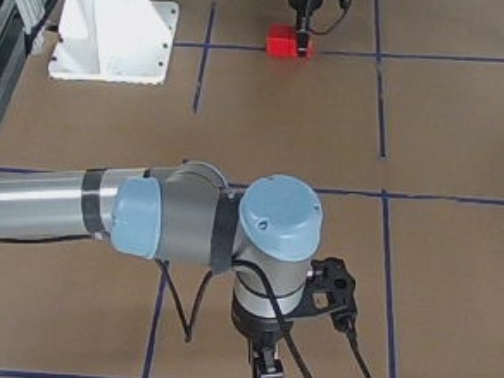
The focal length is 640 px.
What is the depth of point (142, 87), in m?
1.40
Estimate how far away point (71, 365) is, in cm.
103.9
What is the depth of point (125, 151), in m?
1.30
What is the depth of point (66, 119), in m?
1.35
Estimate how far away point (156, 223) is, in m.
0.58
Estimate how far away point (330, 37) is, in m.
1.50
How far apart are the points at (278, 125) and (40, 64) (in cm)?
56.7
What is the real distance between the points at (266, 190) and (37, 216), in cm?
29.4
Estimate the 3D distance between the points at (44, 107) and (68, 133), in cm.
9.5
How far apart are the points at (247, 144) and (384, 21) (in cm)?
50.3
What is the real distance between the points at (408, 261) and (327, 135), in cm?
32.9
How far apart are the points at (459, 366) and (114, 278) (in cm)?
60.7
